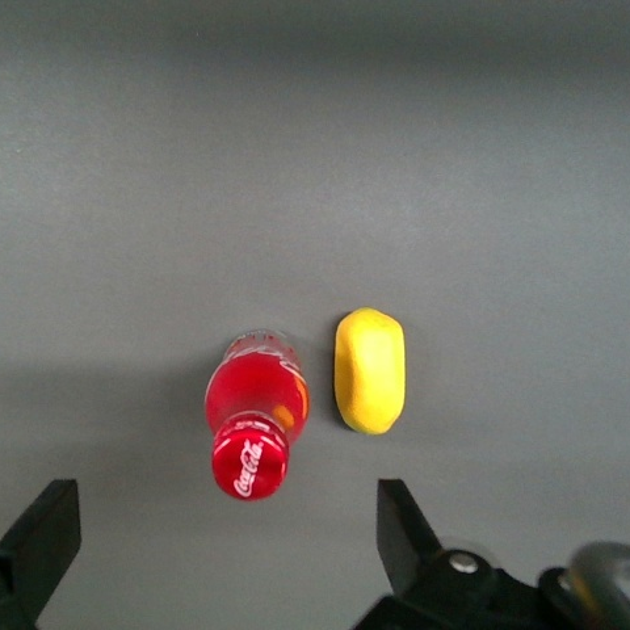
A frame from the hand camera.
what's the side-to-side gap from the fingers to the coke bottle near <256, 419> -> 1.0 cm to the right
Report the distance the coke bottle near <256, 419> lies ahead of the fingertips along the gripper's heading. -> 3.4 cm
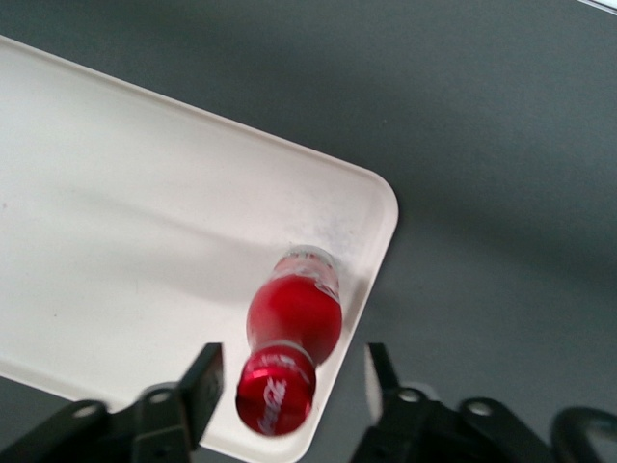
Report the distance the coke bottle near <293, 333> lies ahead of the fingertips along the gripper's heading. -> 1.3 cm
